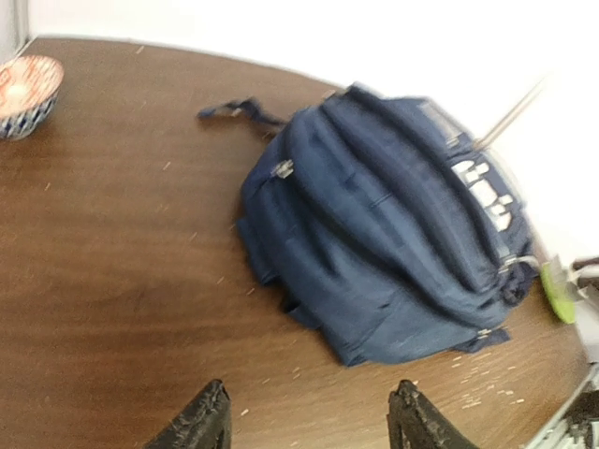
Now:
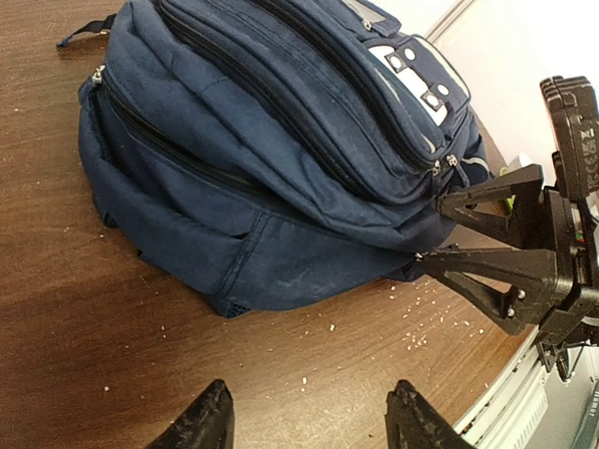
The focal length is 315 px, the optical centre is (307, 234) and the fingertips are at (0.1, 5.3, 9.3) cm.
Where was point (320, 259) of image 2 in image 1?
[424, 328]
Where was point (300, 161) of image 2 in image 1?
[432, 259]
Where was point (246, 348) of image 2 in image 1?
[355, 392]
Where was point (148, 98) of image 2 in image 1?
[338, 201]
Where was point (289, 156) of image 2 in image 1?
[426, 255]
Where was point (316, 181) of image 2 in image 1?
[439, 274]
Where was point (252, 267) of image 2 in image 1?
[382, 330]
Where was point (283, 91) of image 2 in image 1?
[428, 210]
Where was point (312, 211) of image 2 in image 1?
[434, 294]
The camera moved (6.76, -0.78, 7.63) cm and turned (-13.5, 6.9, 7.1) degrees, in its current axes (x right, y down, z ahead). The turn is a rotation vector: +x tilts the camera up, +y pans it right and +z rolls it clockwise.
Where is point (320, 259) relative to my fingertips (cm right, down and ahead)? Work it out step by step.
In image 1: (424, 328)
Lens distortion: too large to triangulate
Depth by eye ≈ 20.0 cm
Right of the camera = (x − centre x) × depth ÷ focal length = (320 − 307) × 20.0 ÷ 315 = 0.8 cm
Down from the camera = (y − centre y) × depth ÷ focal length = (259 − 234) × 20.0 ÷ 315 = 1.6 cm
From the fingertips = (right, down, depth) − fingertips = (0.8, 1.6, 20.0) − (0.1, 5.3, 9.3) = (0.7, -3.7, 10.7) cm
Between the fingers? no
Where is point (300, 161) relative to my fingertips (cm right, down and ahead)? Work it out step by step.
In image 1: (432, 259)
Lens distortion: too large to triangulate
Depth by eye ≈ 15.4 cm
Right of the camera = (x − centre x) × depth ÷ focal length = (300 − 307) × 15.4 ÷ 315 = -0.3 cm
Down from the camera = (y − centre y) × depth ÷ focal length = (161 − 234) × 15.4 ÷ 315 = -3.6 cm
From the fingertips = (right, down, depth) − fingertips = (-0.3, -3.6, 15.4) − (0.1, 5.3, 9.3) = (-0.4, -8.9, 6.1) cm
Between the fingers? no
